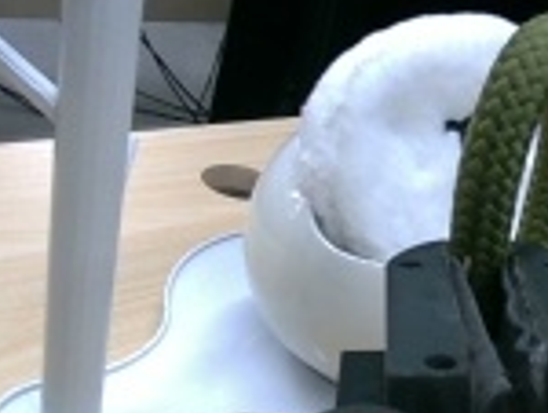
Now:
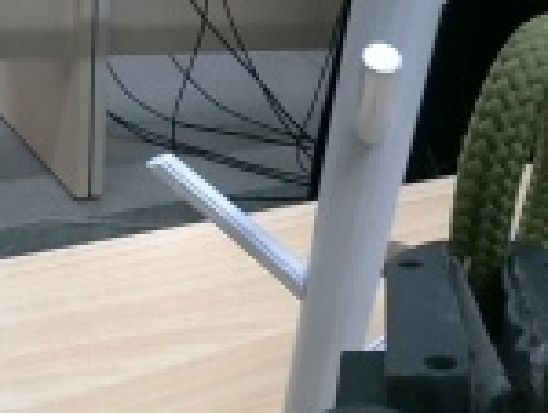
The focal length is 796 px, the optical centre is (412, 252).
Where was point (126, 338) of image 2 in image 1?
out of view
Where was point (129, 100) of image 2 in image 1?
hidden
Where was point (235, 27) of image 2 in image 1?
out of view
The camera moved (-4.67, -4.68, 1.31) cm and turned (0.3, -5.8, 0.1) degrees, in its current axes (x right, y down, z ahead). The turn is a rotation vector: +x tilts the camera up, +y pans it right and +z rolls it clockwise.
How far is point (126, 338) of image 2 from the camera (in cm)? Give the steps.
Same point in image 1: out of view, so can't triangulate
Estimated depth: about 38.1 cm
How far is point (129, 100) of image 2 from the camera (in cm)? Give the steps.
Same point in image 1: hidden, so can't triangulate
Estimated depth: about 200.3 cm
